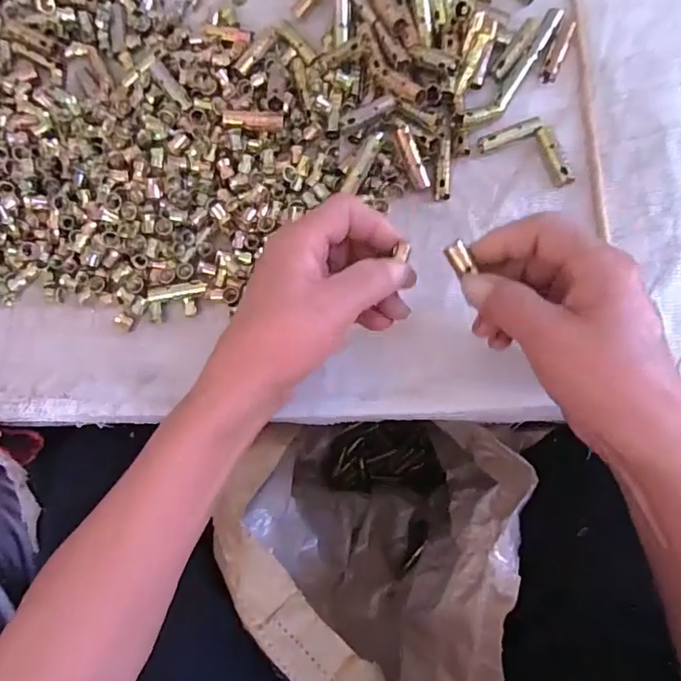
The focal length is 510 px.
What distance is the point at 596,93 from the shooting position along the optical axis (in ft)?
1.202

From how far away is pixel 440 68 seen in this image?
353 mm

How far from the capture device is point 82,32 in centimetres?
40.1

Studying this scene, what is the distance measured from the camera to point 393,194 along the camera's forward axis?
36.1 centimetres

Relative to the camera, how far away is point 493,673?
1.117 feet

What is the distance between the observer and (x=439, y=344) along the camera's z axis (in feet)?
1.100

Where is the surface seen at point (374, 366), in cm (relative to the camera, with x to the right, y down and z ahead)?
(2.0, 2.0, 33.5)

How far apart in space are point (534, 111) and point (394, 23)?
0.363 ft

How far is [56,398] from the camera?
1.093 ft

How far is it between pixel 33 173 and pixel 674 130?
0.425m

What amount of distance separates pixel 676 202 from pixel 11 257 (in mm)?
442

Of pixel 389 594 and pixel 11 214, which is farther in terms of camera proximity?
pixel 389 594

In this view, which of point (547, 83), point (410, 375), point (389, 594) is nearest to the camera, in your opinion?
point (410, 375)

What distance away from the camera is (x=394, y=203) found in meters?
0.359

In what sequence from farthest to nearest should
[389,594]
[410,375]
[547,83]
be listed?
[389,594] → [547,83] → [410,375]

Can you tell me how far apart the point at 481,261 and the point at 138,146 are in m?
0.244

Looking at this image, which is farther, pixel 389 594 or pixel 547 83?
pixel 389 594

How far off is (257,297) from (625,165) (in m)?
0.258

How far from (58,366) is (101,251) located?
85 millimetres

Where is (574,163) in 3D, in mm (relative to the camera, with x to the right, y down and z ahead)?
(149, -111, 353)

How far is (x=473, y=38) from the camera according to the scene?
0.363 m

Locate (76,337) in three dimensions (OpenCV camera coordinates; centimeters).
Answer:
(-18.7, 0.0, 34.6)

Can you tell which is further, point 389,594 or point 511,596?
point 389,594
